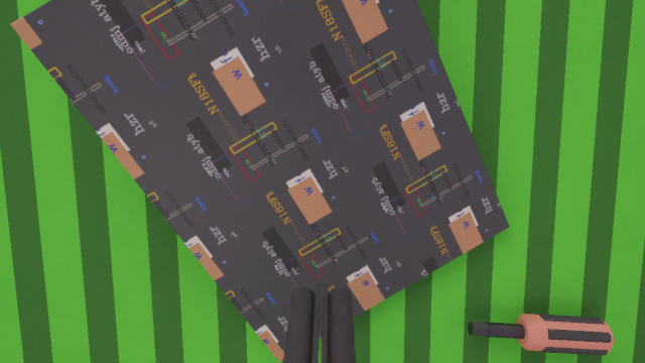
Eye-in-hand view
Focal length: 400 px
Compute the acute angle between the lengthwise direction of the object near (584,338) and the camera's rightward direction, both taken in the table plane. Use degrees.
roughly 5°
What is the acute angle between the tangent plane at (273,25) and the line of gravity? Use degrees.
roughly 78°
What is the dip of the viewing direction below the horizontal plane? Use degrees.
roughly 82°
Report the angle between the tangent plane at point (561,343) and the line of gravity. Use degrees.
roughly 81°
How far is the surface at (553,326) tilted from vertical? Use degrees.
roughly 36°
